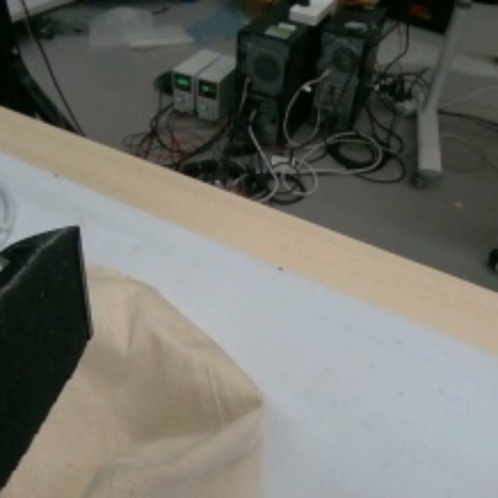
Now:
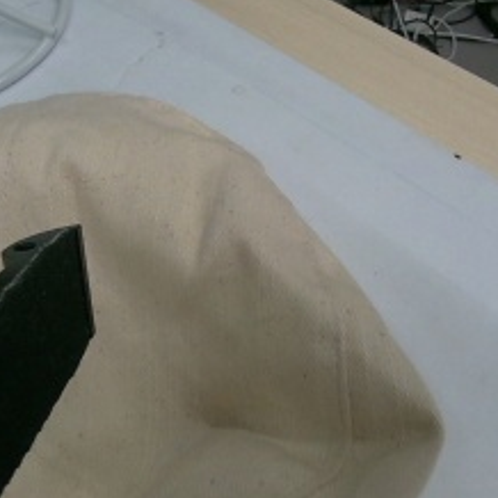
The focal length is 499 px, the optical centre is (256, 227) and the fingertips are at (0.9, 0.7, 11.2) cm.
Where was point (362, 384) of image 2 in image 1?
[223, 390]
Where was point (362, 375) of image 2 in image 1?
[222, 385]
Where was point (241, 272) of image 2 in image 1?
[153, 347]
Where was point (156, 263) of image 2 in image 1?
[104, 352]
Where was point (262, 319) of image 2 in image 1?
[167, 369]
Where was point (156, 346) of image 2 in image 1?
[109, 403]
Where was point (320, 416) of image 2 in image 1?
[206, 414]
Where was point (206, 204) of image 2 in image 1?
[130, 315]
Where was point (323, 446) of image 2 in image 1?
[210, 432]
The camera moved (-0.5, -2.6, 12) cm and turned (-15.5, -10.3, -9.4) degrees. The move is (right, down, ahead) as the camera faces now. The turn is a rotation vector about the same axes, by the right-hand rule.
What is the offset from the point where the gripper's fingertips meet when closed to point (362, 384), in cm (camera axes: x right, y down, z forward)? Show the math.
Same point in image 1: (223, 390)
Lens distortion: small
Without the rotation = (223, 390) rotated by (15.5, 10.3, 9.4) degrees = (298, 250)
Parallax in y = 250 - 384 = -134 px
Pixels from centre = 250 - 227 = 23 px
Depth = (focal length * move down - pixels from centre * move ahead) / parallax = (499 * (-2.6) - 23 * 12) / (-134) = (-1297.4 - 276) / (-134) = -1573.4 / (-134) = 11.7 cm
Right of the camera = (x - centre x) * depth / focal length = (362 - 256) * 11.7 / 499 = 2.5 cm
Down from the camera = (y - centre y) * depth / focal length = (384 - 227) * 11.7 / 499 = 3.7 cm
Offset = (right, down, depth) - fingertips = (2.5, 3.7, 11.7) - (0.9, 0.7, 11.2) = (1.6, 3.0, 0.5) cm
If I closed now, would that point be between the fingertips? no
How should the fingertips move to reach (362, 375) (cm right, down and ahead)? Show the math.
Same point in image 1: (222, 385)
Lens distortion: small
Without the rotation = (222, 385) rotated by (15.5, 10.3, 9.4) degrees = (298, 245)
Parallax in y = 245 - 375 = -130 px
Pixels from centre = 245 - 227 = 18 px
Depth = (focal length * move down - pixels from centre * move ahead) / parallax = (499 * (-2.6) - 18 * 12) / (-130) = (-1297.4 - 216) / (-130) = -1513.4 / (-130) = 11.6 cm
Right of the camera = (x - centre x) * depth / focal length = (362 - 256) * 11.6 / 499 = 2.5 cm
Down from the camera = (y - centre y) * depth / focal length = (375 - 227) * 11.6 / 499 = 3.4 cm
Offset = (right, down, depth) - fingertips = (2.5, 3.4, 11.6) - (0.9, 0.7, 11.2) = (1.6, 2.7, 0.4) cm
If I closed now, would that point be between the fingertips? no
